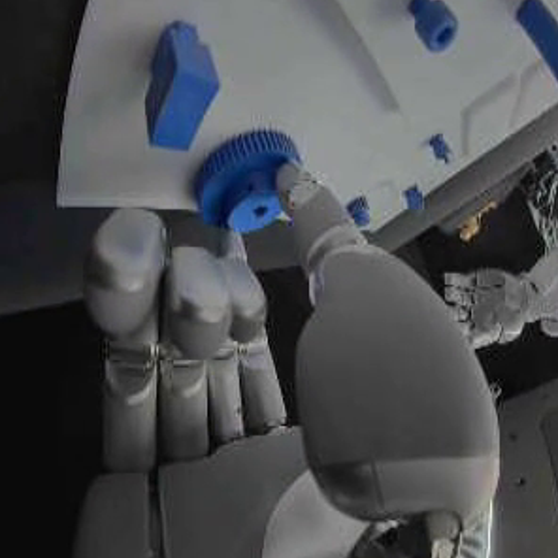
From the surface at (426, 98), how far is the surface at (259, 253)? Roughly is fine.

Best guess: 21 centimeters.

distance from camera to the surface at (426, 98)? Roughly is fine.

It's about 13 centimeters away.

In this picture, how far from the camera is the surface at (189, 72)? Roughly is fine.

Maybe 5 centimeters.

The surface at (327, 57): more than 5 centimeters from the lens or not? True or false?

true

